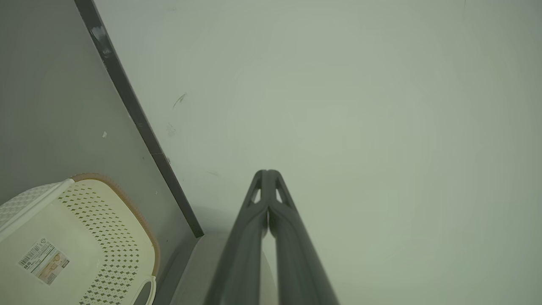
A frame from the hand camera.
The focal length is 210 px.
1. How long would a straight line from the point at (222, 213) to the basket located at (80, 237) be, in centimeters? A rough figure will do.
43
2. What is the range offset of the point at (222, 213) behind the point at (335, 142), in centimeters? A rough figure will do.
21
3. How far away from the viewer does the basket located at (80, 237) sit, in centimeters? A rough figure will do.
43
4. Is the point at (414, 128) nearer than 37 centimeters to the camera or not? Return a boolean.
False
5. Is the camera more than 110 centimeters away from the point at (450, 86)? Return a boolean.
False
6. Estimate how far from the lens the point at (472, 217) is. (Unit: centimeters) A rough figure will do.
64
